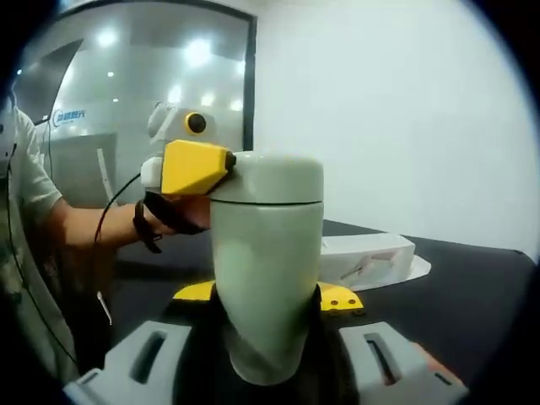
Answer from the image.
How wide does the lid measure in m?

about 0.019 metres

How far does the camera sit from the lid in m?

about 0.067 metres

